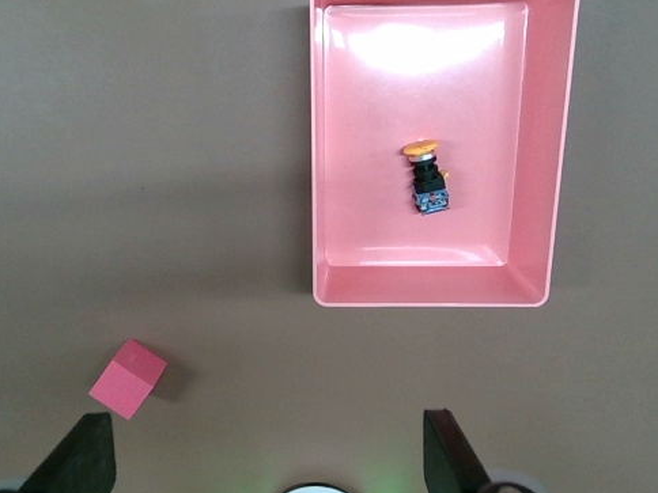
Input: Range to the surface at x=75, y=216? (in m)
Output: Approximately 0.632 m
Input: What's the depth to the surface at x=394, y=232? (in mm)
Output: Approximately 634 mm
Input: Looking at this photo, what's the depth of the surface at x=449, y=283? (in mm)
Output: Approximately 600 mm
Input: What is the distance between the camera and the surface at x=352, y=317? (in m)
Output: Approximately 0.666 m
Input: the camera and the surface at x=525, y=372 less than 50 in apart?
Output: Yes
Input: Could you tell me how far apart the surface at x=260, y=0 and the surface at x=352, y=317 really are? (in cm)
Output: Approximately 38.6 cm
